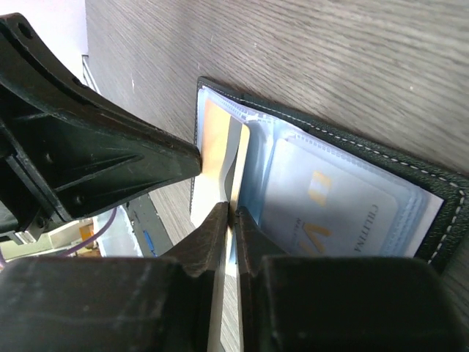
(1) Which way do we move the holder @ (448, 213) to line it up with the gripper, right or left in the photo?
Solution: left
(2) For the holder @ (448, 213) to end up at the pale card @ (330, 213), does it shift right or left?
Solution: left
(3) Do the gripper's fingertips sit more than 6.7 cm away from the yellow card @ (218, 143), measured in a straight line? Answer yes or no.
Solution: no
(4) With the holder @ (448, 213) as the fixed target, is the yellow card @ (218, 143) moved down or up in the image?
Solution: down
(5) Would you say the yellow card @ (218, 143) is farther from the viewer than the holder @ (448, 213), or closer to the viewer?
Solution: farther
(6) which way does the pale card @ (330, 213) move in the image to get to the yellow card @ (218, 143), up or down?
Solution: up
